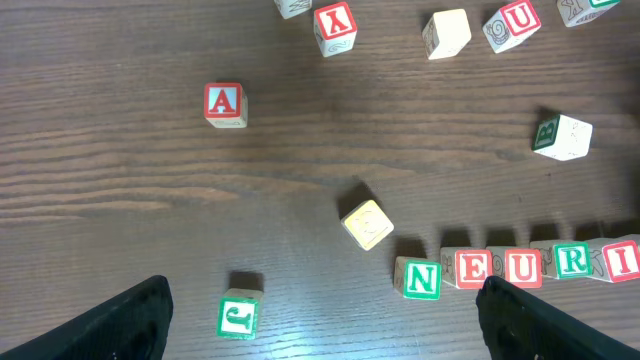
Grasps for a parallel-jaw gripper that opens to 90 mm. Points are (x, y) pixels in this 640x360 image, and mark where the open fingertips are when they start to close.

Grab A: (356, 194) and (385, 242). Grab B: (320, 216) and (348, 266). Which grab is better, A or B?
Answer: A

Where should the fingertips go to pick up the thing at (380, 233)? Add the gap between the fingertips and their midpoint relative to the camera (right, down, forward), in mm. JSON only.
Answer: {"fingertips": [[339, 242], [386, 205]], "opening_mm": 53, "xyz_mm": [35, 38, 283]}

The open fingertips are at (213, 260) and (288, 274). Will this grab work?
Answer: No

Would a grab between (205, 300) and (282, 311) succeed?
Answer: Yes

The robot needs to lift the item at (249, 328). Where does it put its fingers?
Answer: [[212, 305], [274, 314]]

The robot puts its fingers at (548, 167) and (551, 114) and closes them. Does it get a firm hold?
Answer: Yes

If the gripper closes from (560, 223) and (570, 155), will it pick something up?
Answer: No

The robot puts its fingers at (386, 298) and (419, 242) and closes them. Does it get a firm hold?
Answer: Yes

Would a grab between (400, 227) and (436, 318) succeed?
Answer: Yes

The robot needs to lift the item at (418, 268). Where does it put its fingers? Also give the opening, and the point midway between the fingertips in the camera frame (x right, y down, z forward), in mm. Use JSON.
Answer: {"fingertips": [[397, 310], [420, 237]], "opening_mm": 66, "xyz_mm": [75, 81, 280]}

